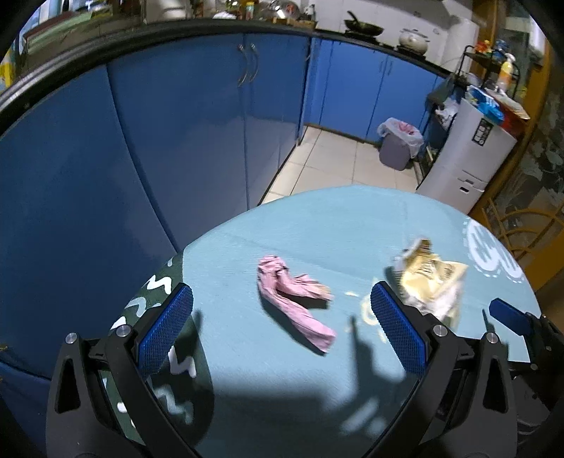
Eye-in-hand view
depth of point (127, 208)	26.4 centimeters.
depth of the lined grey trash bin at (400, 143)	118.5 centimeters.
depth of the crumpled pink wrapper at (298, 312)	11.1 centimeters.
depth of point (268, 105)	67.2 centimeters.
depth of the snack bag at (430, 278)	13.2 centimeters.
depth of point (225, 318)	12.7 centimeters.
